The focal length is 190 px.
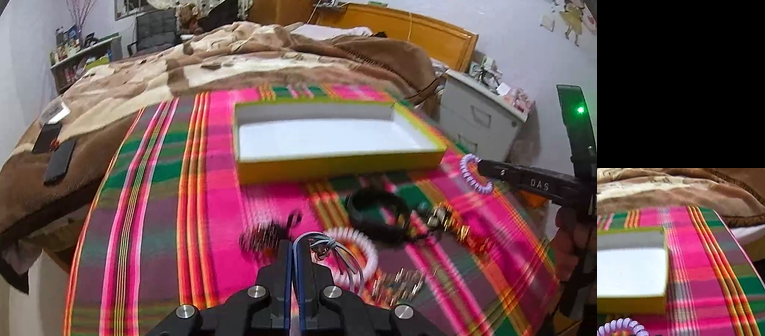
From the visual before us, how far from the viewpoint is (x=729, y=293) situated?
23.4 centimetres

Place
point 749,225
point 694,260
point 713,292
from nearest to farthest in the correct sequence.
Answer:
1. point 713,292
2. point 694,260
3. point 749,225

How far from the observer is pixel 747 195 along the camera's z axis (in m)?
0.709

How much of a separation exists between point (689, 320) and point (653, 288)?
0.067 m

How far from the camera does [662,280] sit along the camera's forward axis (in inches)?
9.83

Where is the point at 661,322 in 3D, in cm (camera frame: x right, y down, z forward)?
(-2.1, 7.7, 19.5)

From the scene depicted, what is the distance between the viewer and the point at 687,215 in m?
0.430

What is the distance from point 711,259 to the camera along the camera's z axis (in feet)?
0.957

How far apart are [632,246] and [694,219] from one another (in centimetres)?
16.4

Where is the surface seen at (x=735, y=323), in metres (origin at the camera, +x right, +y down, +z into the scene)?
(0.065, 0.077, 0.196)

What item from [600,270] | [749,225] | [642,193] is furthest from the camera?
[642,193]

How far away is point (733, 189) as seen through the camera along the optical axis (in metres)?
0.759

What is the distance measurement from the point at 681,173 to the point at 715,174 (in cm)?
23.4

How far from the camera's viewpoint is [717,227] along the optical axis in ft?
1.274

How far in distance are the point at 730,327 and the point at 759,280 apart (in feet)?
0.324

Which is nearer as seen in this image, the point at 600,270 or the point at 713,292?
the point at 713,292

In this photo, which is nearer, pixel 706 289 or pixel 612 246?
pixel 706 289

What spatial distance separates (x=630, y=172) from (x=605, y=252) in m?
0.924

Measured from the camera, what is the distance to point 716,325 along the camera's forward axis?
193 millimetres

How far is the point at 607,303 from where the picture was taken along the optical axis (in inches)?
7.29

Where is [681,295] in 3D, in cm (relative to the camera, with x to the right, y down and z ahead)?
(0.1, 5.4, 22.8)

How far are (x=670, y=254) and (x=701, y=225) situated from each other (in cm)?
12.4

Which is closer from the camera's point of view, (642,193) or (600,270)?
(600,270)
